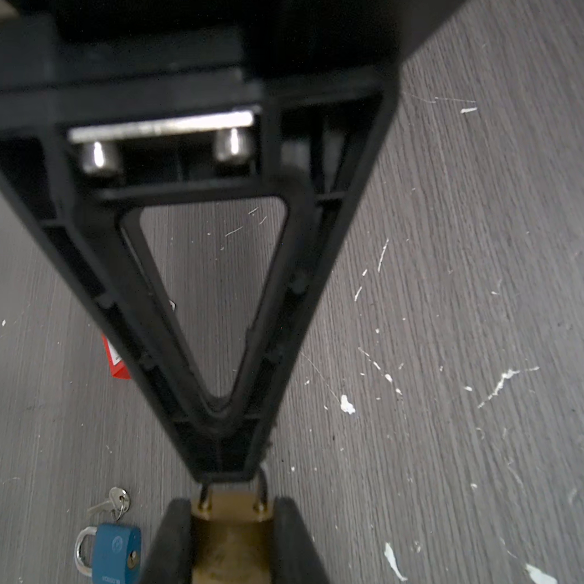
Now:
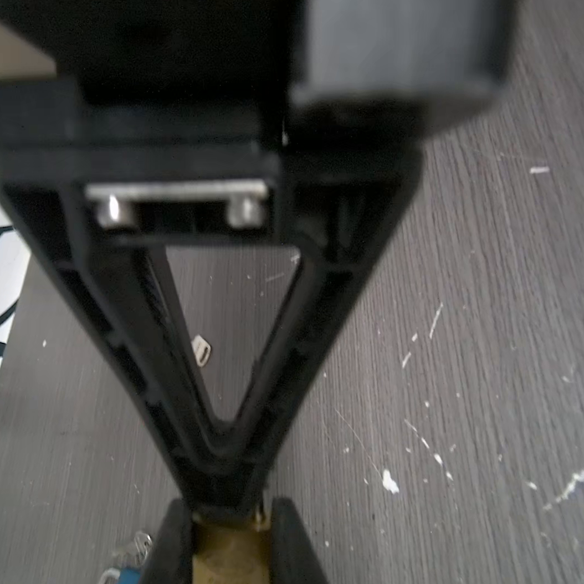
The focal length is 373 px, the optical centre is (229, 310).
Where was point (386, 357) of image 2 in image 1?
[340, 293]
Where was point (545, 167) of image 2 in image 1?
[473, 106]
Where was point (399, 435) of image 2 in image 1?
[354, 362]
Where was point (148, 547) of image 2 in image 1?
[123, 503]
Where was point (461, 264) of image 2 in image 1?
[404, 201]
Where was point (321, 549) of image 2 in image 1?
[287, 474]
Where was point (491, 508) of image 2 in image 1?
[435, 414]
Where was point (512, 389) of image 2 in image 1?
[449, 307]
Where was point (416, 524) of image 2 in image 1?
[371, 438]
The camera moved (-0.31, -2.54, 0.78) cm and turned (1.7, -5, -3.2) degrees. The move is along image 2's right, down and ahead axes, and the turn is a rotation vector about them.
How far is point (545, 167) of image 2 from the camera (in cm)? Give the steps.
Match in image 1: (473, 106)
Lens distortion: small, but non-square pixels can throw off triangulation
Depth by eye ≈ 21.2 cm
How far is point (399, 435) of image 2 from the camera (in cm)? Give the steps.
Match in image 1: (354, 362)
Lens distortion: small, but non-square pixels can throw off triangulation
Depth by eye ≈ 21.2 cm
